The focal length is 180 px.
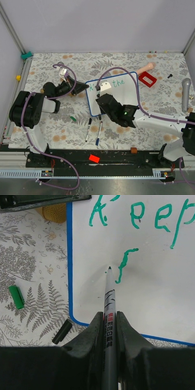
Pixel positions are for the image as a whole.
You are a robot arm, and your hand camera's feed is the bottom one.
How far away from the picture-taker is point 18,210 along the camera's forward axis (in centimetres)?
16.5

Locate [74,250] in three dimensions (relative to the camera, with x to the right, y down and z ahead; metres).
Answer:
(-0.026, -0.049, 0.207)

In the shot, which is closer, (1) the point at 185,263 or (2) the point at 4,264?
(1) the point at 185,263

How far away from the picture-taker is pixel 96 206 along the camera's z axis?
0.173m

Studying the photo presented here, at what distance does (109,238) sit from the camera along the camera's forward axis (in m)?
0.188

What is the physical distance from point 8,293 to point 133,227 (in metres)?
0.248

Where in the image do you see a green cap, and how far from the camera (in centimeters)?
(17, 297), 30.6 centimeters

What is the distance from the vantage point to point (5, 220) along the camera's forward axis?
13.68 inches

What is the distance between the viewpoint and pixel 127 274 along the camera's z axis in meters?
0.208

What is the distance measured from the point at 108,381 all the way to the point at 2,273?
305 mm

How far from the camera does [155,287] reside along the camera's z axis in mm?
209

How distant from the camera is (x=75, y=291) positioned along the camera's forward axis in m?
0.244

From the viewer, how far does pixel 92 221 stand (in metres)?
0.183

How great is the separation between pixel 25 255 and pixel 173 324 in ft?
0.910

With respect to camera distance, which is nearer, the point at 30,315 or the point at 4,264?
the point at 30,315

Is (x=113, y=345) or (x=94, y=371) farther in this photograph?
(x=113, y=345)

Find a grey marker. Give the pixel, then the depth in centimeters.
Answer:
(109,305), 14.9 centimeters

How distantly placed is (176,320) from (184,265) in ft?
0.281

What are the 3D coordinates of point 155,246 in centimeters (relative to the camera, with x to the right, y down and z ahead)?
(6.1, -4.8, 18.1)
